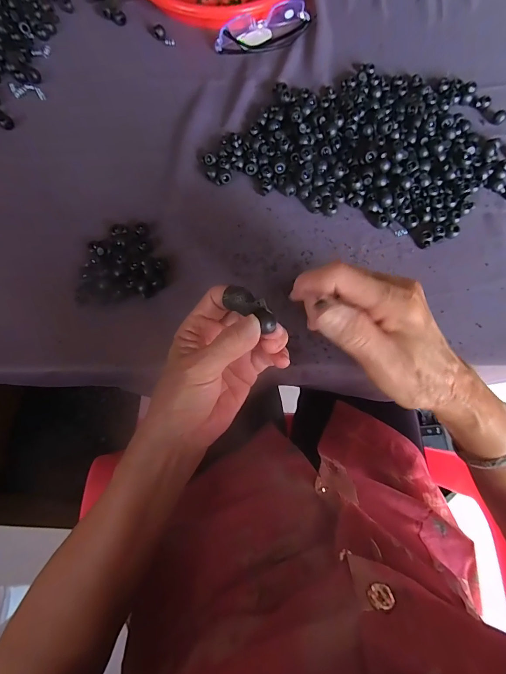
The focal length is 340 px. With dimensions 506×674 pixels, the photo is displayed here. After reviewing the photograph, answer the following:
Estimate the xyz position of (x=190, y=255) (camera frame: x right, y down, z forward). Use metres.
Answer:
(-0.066, -0.087, 0.368)

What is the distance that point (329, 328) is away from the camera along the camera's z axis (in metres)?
0.201

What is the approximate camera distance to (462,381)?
227mm

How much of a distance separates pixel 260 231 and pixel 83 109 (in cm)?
28.1

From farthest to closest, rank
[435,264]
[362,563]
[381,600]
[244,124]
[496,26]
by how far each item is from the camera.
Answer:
[496,26] > [244,124] > [435,264] > [362,563] > [381,600]

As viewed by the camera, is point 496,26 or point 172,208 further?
point 496,26

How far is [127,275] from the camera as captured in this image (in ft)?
1.165

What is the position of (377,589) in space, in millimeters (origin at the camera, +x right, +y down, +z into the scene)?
(69, 140, 190)

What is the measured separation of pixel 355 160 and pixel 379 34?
0.219m

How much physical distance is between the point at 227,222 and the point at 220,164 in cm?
7.0

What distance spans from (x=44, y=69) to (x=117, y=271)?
306mm

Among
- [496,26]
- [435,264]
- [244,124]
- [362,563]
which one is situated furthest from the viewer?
[496,26]

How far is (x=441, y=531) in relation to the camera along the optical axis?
0.345m

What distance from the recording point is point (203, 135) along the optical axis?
1.336 feet

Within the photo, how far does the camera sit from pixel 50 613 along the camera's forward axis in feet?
0.772

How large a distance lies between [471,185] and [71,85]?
49.8 centimetres

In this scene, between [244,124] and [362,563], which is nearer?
[362,563]

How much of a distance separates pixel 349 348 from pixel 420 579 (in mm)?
196

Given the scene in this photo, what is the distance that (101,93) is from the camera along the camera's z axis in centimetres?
43.6

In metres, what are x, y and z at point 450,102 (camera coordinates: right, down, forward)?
(0.242, -0.287, 0.421)

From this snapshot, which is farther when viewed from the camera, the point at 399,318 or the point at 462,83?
the point at 462,83

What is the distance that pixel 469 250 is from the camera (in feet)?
1.232

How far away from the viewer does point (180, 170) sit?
39.0cm
